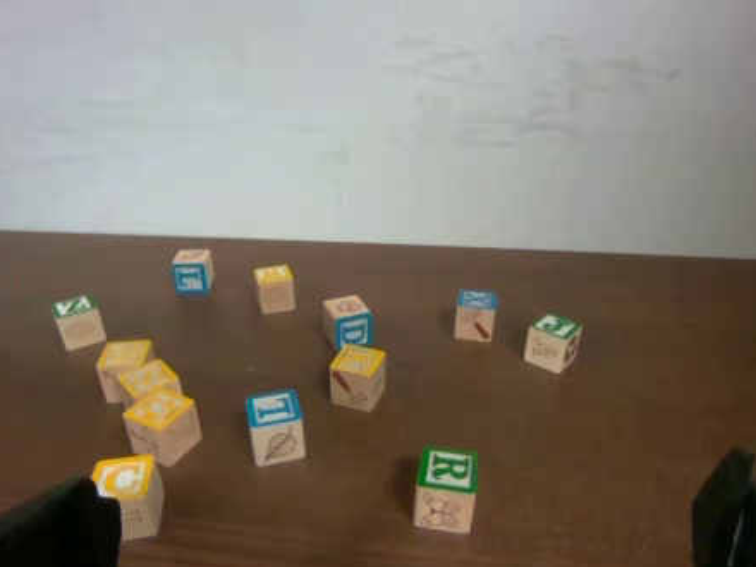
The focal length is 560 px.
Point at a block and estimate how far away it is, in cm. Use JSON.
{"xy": [128, 475], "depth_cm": 28.7}
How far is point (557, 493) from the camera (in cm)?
31.9
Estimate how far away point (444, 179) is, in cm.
60.2
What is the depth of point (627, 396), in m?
0.401
